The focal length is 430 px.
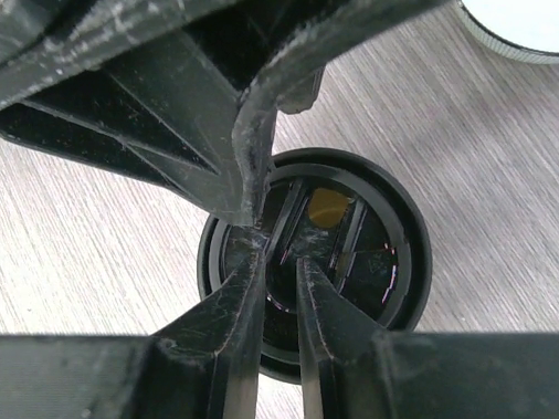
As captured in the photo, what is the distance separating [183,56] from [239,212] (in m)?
0.062

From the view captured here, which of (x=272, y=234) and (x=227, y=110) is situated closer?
(x=227, y=110)

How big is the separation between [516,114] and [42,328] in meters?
0.352

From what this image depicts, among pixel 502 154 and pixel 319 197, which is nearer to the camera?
pixel 319 197

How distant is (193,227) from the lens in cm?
29.5

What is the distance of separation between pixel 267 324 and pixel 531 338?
5.01 inches

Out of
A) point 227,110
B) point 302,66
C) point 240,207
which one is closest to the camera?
point 302,66

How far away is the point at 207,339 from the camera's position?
0.252 ft

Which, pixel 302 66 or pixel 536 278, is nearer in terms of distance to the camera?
pixel 302 66

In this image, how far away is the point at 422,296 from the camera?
151 mm

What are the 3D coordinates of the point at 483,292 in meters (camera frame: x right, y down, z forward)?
(0.119, 0.048, 0.248)

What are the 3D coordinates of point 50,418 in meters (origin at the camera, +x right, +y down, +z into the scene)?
(-0.016, 0.015, 0.031)

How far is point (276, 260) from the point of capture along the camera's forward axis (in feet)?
0.513

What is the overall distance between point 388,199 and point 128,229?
213 millimetres

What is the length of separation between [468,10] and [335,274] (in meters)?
0.150

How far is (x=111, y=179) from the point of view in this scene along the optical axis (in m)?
0.314

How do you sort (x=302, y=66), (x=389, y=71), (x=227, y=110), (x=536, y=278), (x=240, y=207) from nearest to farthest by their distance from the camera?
1. (x=302, y=66)
2. (x=227, y=110)
3. (x=240, y=207)
4. (x=536, y=278)
5. (x=389, y=71)

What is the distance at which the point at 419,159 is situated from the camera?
264 mm

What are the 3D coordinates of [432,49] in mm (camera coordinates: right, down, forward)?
(95, -100, 268)

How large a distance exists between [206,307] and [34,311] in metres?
0.283

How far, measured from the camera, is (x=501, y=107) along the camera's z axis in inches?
10.06

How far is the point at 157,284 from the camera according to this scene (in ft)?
0.978

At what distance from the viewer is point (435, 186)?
0.854 feet
